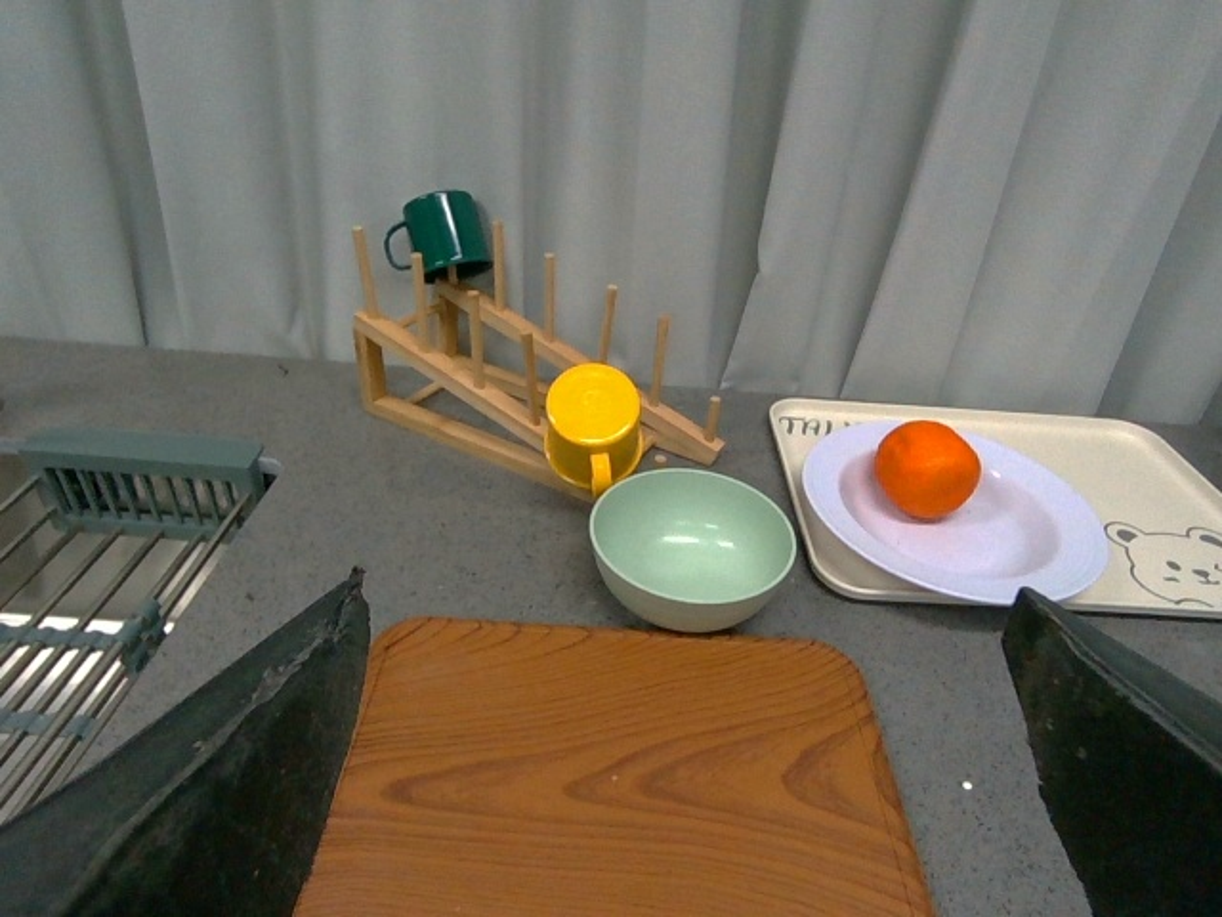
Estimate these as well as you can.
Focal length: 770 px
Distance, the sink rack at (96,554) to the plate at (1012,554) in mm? 741
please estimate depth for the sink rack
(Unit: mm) 626
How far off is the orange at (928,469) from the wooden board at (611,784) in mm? 344
